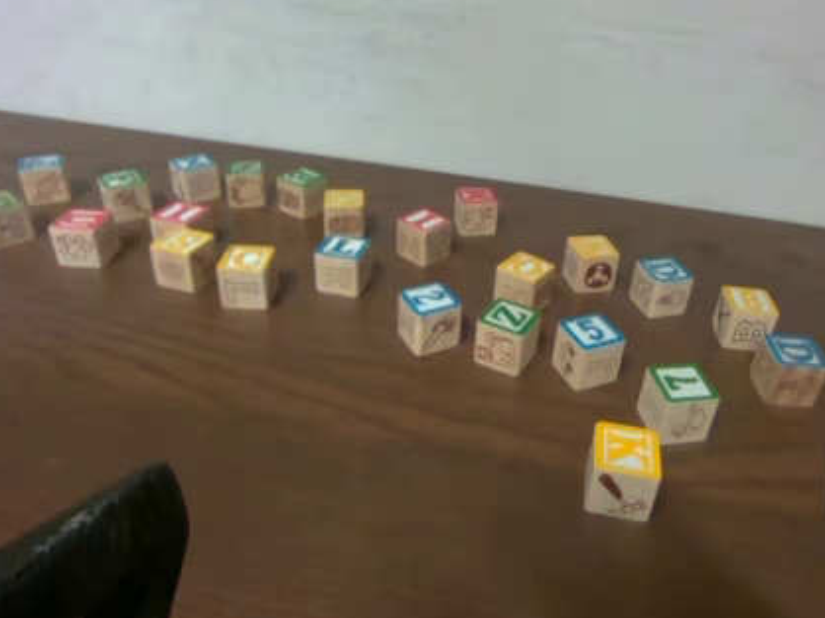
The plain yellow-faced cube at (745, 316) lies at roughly 409 mm from the camera.
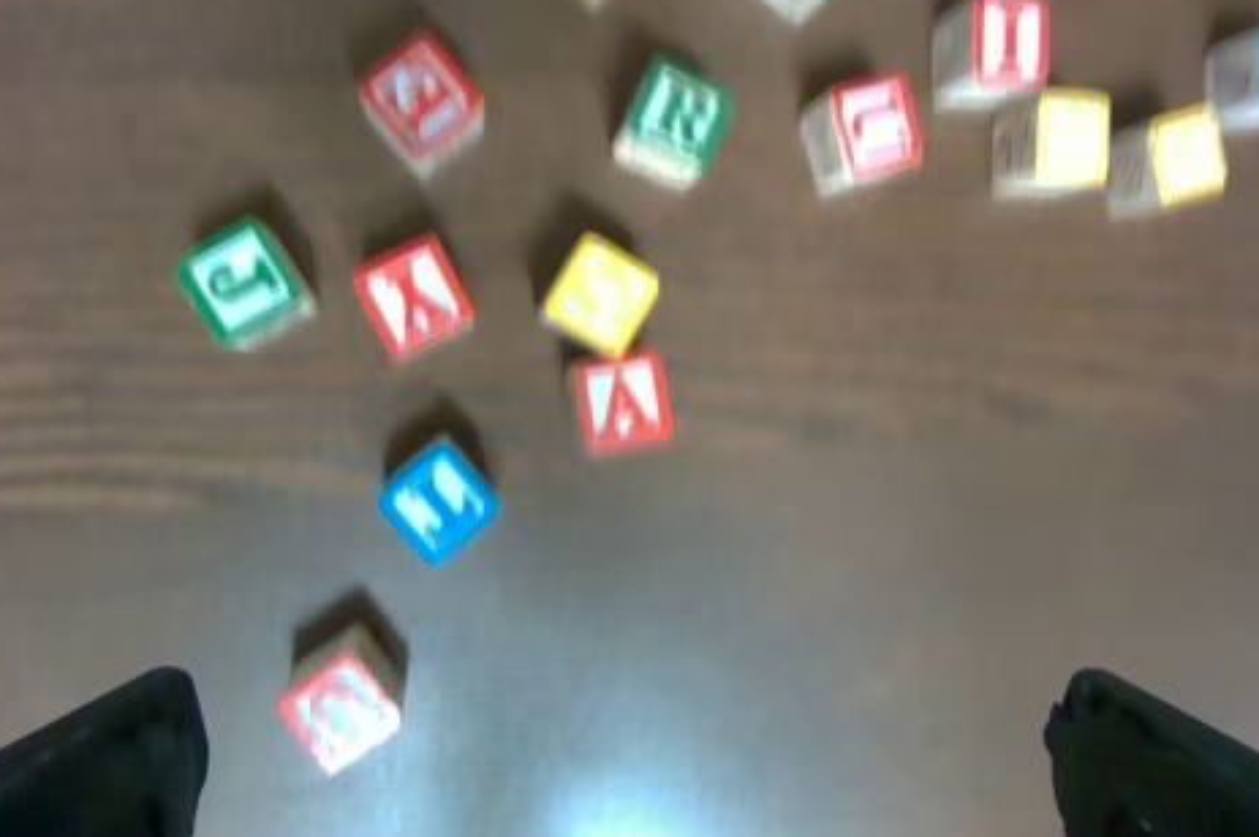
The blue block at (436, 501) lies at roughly 290 mm from the camera.
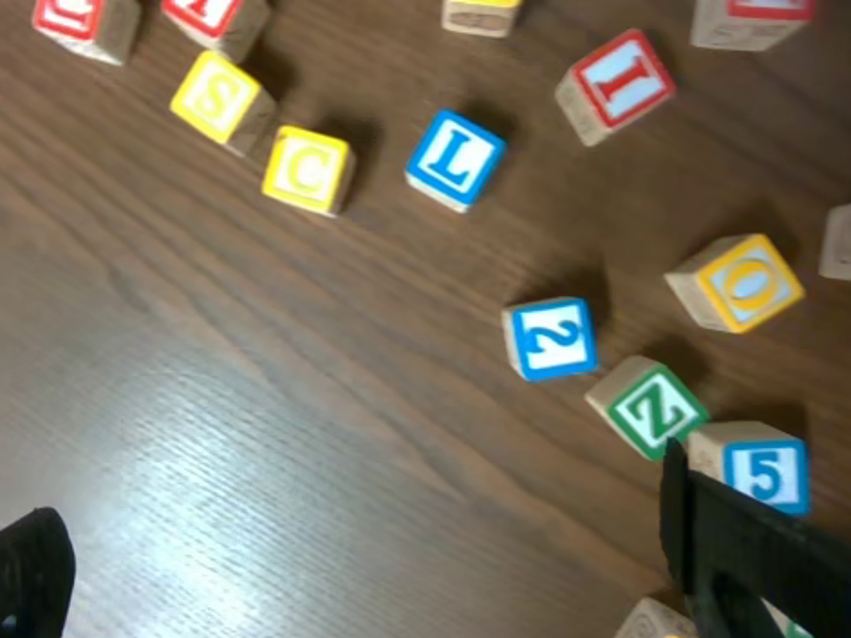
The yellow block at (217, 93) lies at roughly 249 mm from the camera.
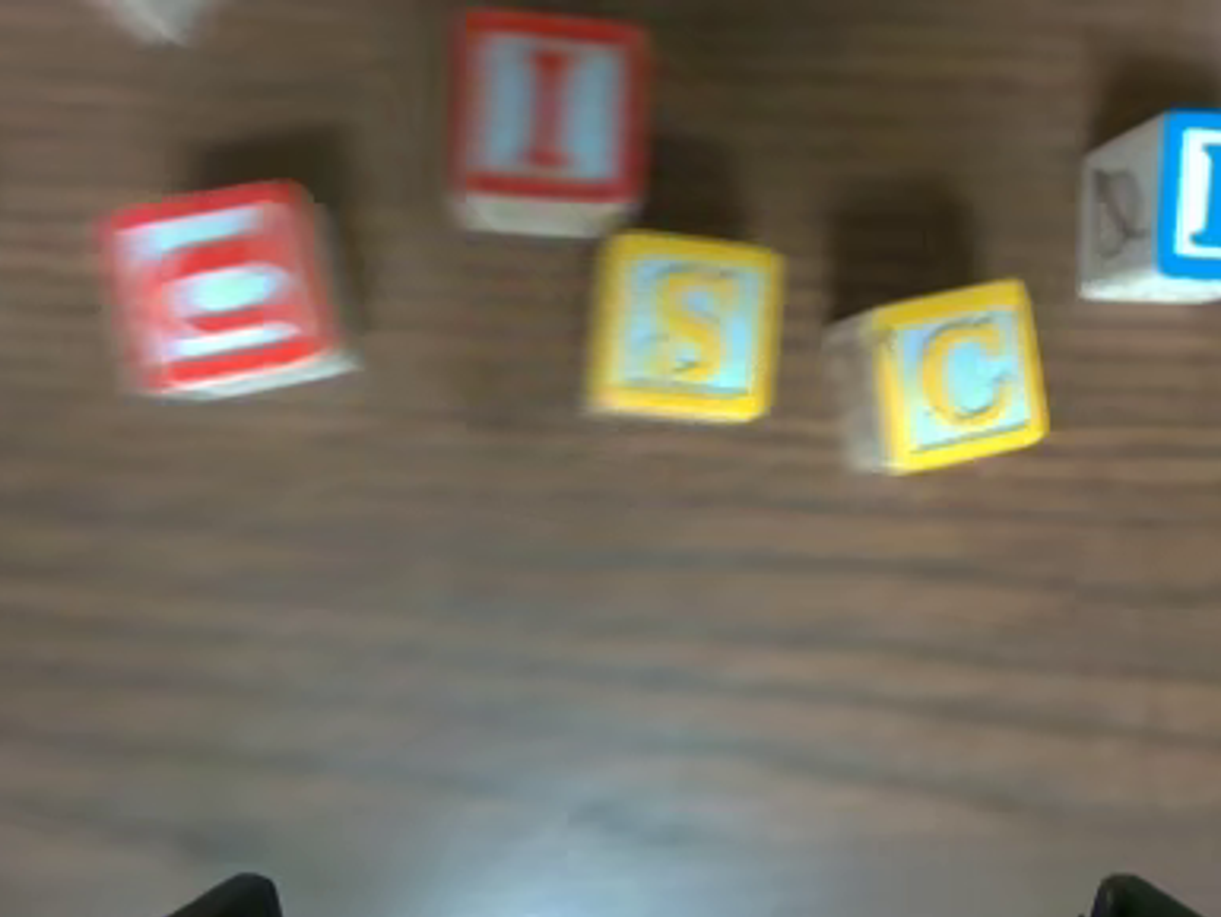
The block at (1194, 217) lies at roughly 188 mm from the camera.
